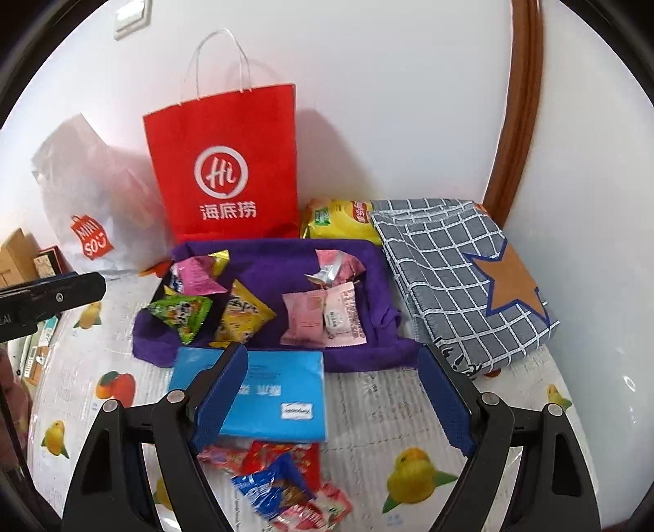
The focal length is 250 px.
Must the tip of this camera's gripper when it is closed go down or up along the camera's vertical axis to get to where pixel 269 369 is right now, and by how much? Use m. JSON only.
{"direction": "down", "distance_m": 0.046}

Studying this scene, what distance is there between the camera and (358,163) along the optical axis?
0.456 metres

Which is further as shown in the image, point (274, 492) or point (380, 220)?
point (380, 220)

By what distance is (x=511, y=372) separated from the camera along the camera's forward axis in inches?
10.63

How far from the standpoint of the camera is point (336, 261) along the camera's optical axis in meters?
0.329

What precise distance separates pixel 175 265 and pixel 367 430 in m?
0.321

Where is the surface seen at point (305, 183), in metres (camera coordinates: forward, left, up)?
(0.470, 0.053, 0.188)

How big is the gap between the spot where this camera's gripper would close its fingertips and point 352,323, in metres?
0.178

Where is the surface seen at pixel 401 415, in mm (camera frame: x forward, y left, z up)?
(239, -76, -150)

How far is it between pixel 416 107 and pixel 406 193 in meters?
0.192

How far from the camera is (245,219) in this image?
375 mm

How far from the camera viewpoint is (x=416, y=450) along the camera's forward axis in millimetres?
209

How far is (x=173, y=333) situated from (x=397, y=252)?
33.5 cm

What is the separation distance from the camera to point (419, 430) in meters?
0.226

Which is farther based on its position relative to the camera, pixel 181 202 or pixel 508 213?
pixel 508 213

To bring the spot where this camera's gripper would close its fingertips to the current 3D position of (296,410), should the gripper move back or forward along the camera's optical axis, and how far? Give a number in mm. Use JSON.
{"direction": "forward", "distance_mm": 61}

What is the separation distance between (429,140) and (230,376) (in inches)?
20.75

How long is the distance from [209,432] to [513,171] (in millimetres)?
659

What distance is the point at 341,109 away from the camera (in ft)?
1.245

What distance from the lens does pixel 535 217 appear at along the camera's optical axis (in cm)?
40.9

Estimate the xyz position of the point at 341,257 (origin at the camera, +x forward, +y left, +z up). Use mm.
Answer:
(337, -12, 29)

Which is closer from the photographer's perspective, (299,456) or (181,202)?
(299,456)

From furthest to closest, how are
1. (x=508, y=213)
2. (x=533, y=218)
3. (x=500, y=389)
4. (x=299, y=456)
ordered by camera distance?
(x=508, y=213) → (x=533, y=218) → (x=500, y=389) → (x=299, y=456)

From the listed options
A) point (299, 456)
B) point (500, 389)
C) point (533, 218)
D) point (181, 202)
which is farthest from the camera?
point (533, 218)

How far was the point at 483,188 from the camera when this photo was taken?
0.516m

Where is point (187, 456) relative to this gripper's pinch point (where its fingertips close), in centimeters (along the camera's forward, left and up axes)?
(-8.4, 3.9, -1.0)

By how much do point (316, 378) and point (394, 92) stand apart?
1.558 feet
